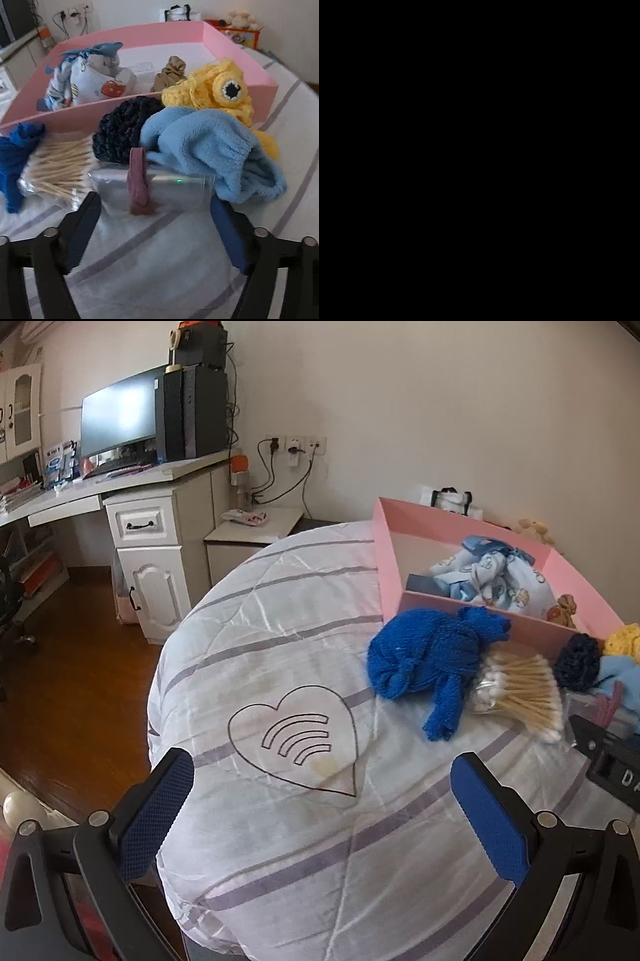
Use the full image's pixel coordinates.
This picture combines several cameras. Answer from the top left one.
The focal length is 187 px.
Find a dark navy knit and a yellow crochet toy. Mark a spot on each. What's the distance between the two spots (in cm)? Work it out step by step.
Dark navy knit: pixel (121, 131), depth ≈ 11.9 cm
Yellow crochet toy: pixel (217, 92), depth ≈ 10.7 cm
Gap in the image plane ≈ 6.5 cm
Depth gap = 11.9 − 10.7 = 1.2 cm
Straight-line distance = √(gap in the image plane² + depth gap²) = √(6.5² + 1.2²) = 6.6 cm
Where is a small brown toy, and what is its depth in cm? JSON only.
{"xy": [171, 74], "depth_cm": 19.0}
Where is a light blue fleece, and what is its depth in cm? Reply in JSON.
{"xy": [205, 149], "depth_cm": 8.8}
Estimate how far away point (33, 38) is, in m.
0.857
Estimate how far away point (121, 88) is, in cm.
15.6
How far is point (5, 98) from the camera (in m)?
0.802
